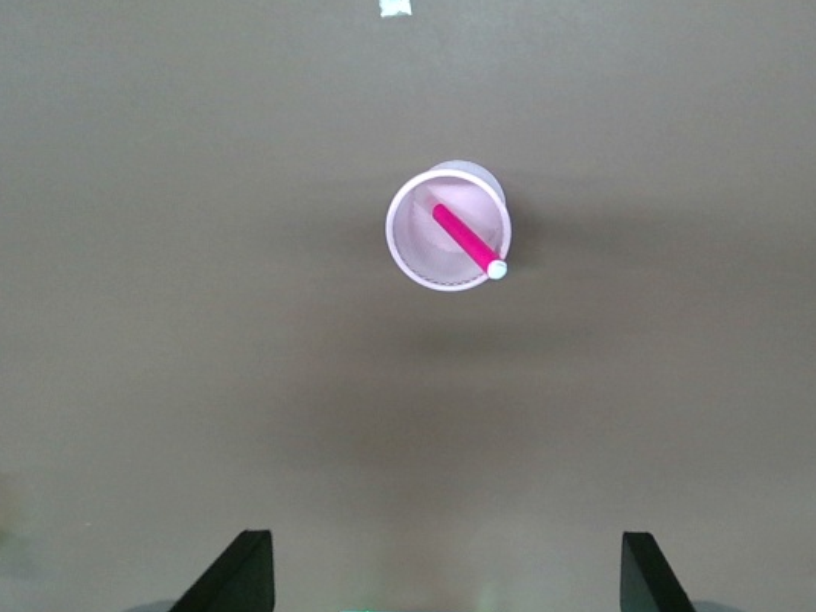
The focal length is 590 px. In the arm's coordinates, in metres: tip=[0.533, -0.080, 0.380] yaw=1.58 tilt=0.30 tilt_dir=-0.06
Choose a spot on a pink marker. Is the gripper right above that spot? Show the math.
Pink marker: pixel (484, 256)
Where the gripper would land: (481, 248)
Gap right in the picture ≈ 0.003 m
Gap up in the picture ≈ -0.004 m
Picture right, in the arm's axes = (cos(yaw), sin(yaw)) = (cos(1.58), sin(1.58)) = (-0.009, 1.000)
Picture up, in the arm's axes = (-sin(yaw), cos(yaw)) = (-1.000, -0.009)
Move = gap right × picture right + gap up × picture up = 0.003 × (-0.009, 1.000) + (-0.004) × (-1.000, -0.009) = (0.004, 0.003) m
New position = tip + move = (0.533, -0.080) + (0.004, 0.003) = (0.537, -0.077) m
Length of the move = √(0.004² + 0.003²) = 0.005 m
Lined up (within 0.02 m)? 0.005 < 0.02, so yes
